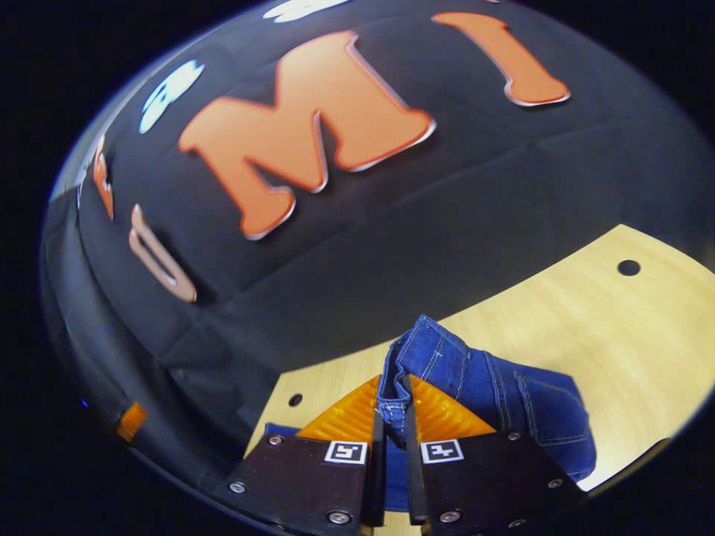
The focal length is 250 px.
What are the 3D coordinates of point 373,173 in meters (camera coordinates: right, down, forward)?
(0.019, -0.147, 0.306)

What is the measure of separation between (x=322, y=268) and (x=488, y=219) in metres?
0.286

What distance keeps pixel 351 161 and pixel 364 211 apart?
8.3 cm

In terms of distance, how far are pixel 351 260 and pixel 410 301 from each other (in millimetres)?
138

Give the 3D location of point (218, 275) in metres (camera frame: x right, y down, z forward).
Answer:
(-0.245, 0.014, 0.369)

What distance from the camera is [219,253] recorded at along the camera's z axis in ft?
1.147

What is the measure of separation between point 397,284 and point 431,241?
9.9 cm

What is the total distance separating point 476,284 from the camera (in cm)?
39.6

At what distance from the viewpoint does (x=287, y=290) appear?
385mm

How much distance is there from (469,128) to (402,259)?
0.869ft

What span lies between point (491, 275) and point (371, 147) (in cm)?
32.0

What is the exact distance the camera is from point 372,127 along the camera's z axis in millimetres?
274

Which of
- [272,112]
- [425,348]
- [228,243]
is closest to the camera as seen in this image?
[425,348]

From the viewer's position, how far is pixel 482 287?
39.9 centimetres

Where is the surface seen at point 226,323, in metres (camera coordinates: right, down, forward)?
(-0.265, 0.120, 0.413)

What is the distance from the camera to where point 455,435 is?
7.0 centimetres

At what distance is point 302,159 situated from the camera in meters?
0.289

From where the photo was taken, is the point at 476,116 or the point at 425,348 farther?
the point at 476,116

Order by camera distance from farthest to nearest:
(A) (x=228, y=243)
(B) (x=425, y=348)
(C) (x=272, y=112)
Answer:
1. (A) (x=228, y=243)
2. (C) (x=272, y=112)
3. (B) (x=425, y=348)

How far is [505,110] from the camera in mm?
256

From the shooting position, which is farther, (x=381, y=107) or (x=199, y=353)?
(x=199, y=353)

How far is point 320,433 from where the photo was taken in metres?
0.076

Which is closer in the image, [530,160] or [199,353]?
[530,160]
